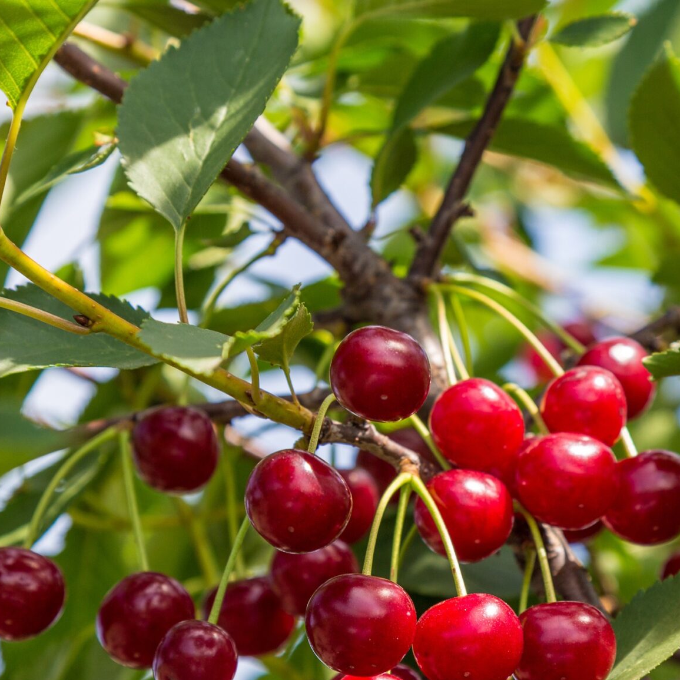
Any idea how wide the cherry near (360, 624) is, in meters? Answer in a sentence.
Measured across, the cherry near (360, 624) comes to 0.019 m.

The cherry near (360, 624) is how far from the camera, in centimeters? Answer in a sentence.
In this image, the depth of the cherry near (360, 624) is roughly 28.3 cm.

